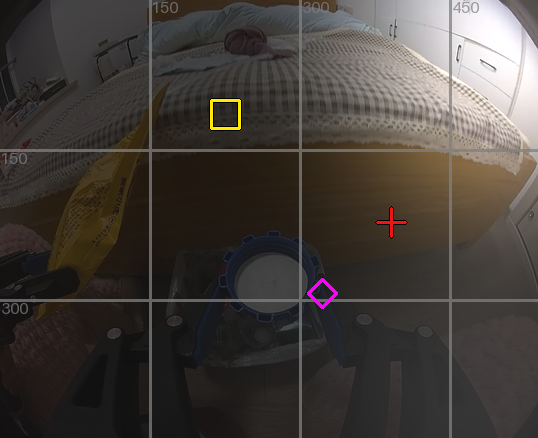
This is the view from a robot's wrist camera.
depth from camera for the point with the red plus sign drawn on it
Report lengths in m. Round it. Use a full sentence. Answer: From the lens, the point with the red plus sign drawn on it is about 0.34 meters away.
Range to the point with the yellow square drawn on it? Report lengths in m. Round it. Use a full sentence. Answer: In camera coordinates, the point with the yellow square drawn on it has a depth of 0.20 meters.
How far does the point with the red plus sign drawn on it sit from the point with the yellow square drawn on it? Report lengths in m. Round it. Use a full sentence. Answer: The straight-line distance between the point with the yellow square drawn on it and the point with the red plus sign drawn on it is 0.32 meters.
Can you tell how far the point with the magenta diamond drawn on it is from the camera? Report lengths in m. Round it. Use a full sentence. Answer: The camera depth at the point with the magenta diamond drawn on it is 0.10 meters.
